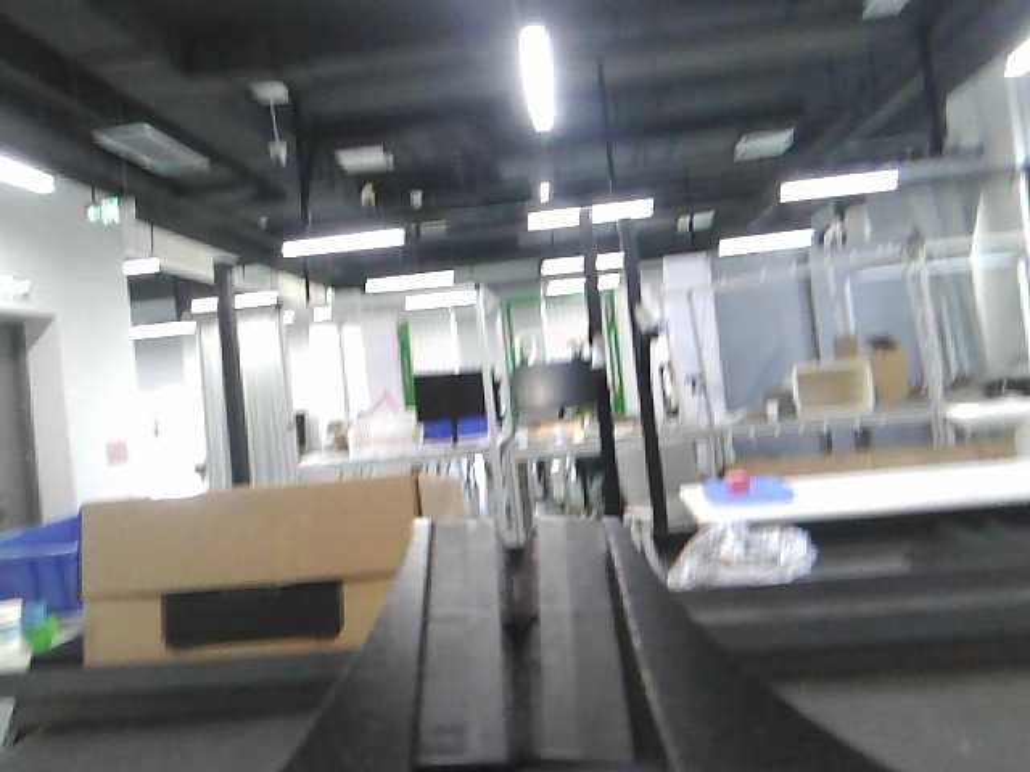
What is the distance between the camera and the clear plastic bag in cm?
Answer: Roughly 158.1 centimetres
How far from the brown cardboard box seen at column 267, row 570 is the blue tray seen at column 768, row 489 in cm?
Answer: Roughly 150.9 centimetres
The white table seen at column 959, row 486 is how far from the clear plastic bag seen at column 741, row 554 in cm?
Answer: Roughly 84.5 centimetres
